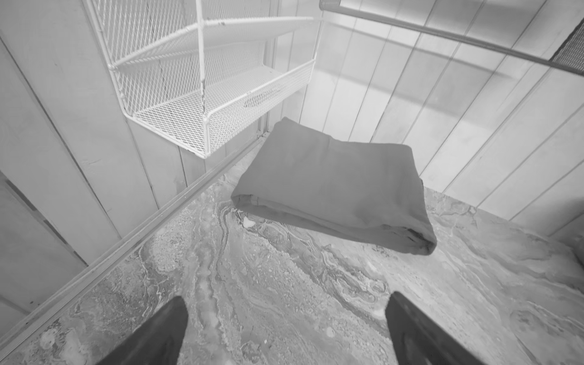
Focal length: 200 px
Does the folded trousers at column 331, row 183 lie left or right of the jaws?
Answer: right
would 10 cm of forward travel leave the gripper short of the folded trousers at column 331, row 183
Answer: yes
